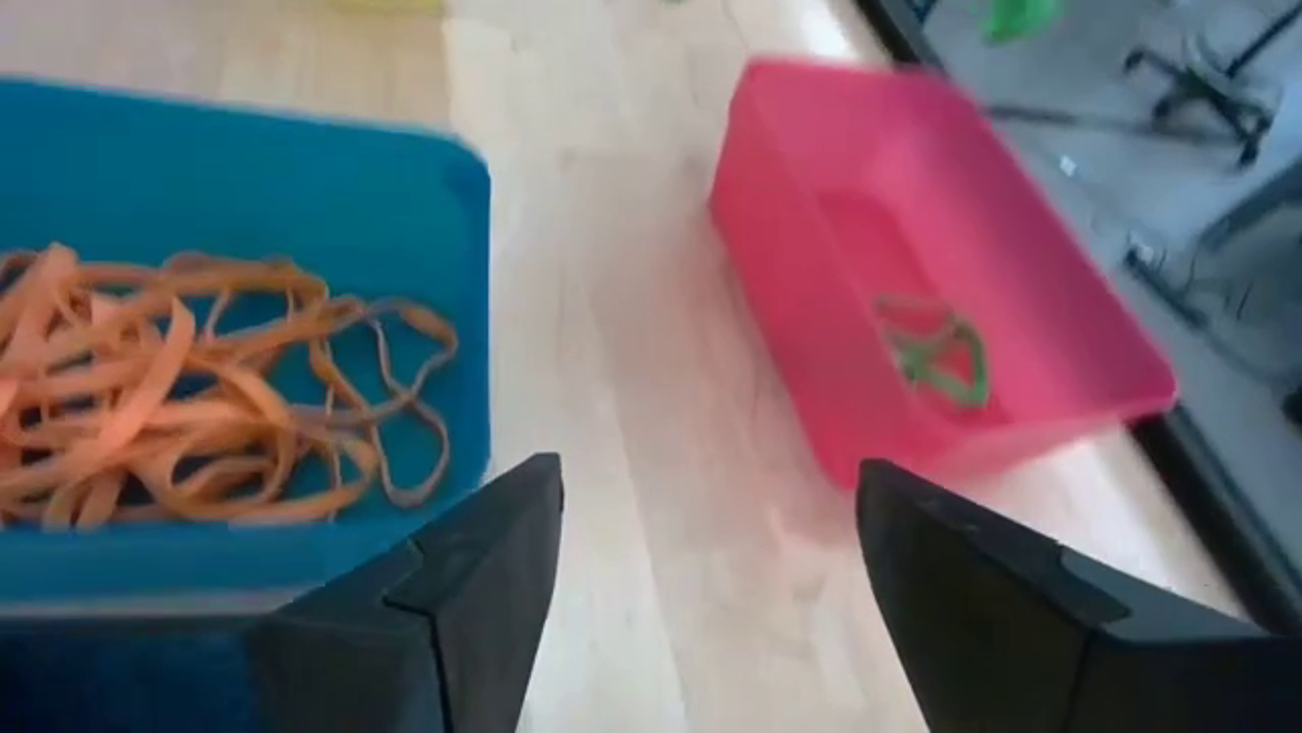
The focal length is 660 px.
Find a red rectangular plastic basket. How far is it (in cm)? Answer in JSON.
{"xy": [879, 202], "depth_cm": 35.5}
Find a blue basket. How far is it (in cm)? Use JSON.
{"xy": [143, 180], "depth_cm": 19.9}
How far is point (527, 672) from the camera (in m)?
0.089
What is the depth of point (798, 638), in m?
0.218
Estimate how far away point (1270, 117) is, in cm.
234.9
